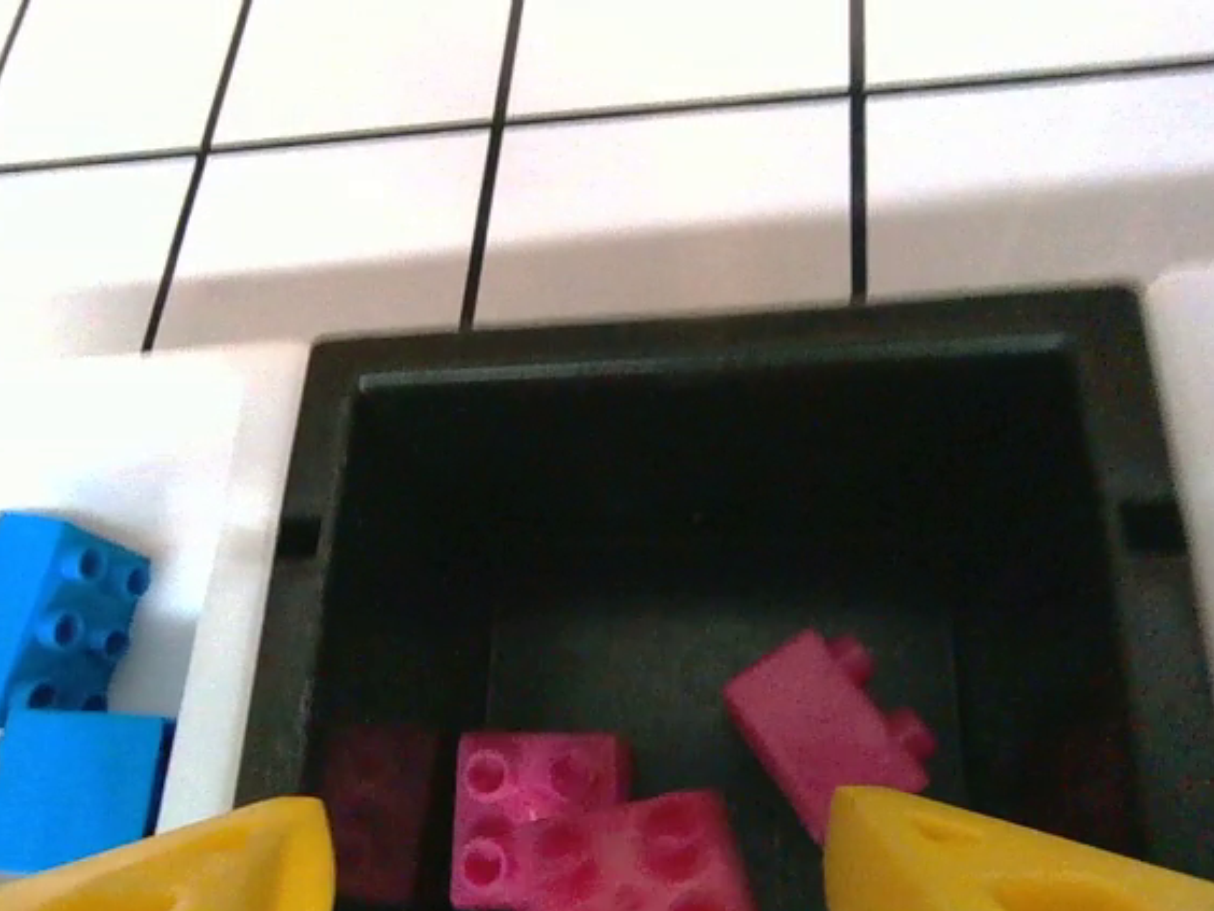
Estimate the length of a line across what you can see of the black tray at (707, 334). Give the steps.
Physical size ≈ 11.9 cm
Edge pixels: (250, 712), (1201, 643)
Size in the image = √((1201 - 250)² + (712 - 643)²) = 953 px
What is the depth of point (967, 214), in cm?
20.5
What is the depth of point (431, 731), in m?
0.158
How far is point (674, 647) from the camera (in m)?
0.182
